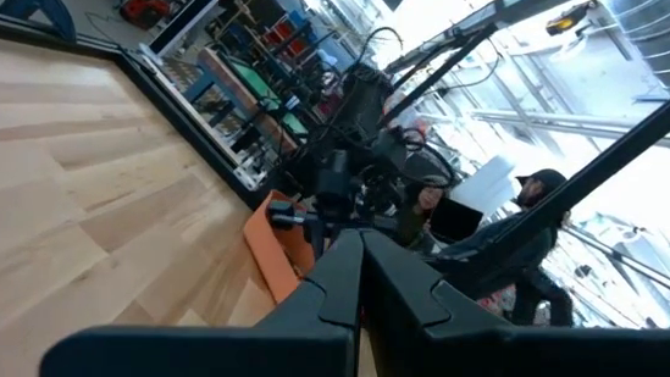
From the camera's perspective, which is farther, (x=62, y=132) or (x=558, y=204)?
(x=558, y=204)

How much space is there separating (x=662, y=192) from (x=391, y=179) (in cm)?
351.6

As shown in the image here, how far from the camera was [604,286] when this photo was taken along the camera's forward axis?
160.65 inches

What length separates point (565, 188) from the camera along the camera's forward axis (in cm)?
71.4

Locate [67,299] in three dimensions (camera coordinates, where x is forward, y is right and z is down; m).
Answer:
(0.285, -0.196, 0.081)

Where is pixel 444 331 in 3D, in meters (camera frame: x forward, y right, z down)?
(0.057, 0.016, 0.020)

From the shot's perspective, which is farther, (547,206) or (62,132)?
(547,206)

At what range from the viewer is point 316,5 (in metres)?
4.431

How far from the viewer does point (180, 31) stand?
13.745 feet

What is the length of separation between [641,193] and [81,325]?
4.071 m

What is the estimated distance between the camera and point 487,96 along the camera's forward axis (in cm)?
434.0

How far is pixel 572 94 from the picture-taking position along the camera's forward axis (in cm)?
344.0

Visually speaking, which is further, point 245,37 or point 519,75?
point 245,37

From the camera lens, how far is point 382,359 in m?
0.082

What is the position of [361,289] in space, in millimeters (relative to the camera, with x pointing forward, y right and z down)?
(78, 5, 20)

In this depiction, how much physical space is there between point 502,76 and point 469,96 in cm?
52.2

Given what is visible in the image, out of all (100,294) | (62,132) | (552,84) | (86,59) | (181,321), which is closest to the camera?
(100,294)

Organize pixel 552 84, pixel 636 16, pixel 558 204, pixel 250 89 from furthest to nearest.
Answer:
pixel 552 84, pixel 636 16, pixel 250 89, pixel 558 204

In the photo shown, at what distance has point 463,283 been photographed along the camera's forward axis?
30.04 inches

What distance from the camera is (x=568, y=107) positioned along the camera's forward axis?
3.609 meters

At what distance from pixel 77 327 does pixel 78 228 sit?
0.100 m

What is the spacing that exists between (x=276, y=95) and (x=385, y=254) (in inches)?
78.43

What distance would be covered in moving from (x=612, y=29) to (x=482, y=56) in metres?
1.466
